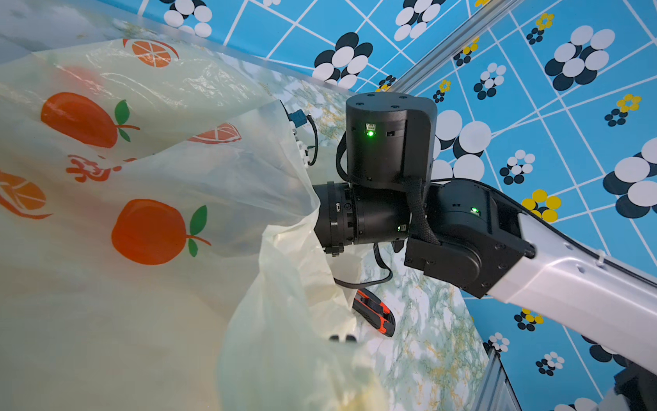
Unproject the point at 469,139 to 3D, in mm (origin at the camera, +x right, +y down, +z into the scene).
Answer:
(375, -164, 674)

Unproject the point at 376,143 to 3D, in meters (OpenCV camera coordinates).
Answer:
(0.038, -0.045, 0.199)

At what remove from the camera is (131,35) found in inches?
12.93

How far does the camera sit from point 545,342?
61.5 cm

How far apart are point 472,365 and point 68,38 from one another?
0.835 m

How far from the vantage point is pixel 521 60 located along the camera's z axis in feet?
1.907

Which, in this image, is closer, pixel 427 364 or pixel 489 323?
pixel 427 364

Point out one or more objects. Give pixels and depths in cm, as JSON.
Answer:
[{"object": "red-and-black utility knife", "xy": [374, 312], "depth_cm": 41.6}]

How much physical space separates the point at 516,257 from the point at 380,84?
662 mm

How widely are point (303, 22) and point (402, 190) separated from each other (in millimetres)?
415

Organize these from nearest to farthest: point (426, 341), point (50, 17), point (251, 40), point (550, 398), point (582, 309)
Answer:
point (582, 309) < point (50, 17) < point (251, 40) < point (426, 341) < point (550, 398)

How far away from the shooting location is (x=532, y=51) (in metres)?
0.565

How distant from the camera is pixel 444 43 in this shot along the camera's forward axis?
654mm

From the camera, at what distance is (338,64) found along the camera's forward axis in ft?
1.969

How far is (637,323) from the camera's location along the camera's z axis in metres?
0.171

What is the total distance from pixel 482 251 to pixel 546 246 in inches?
1.80

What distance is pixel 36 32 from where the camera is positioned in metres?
0.265

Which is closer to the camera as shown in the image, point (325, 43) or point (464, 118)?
point (325, 43)
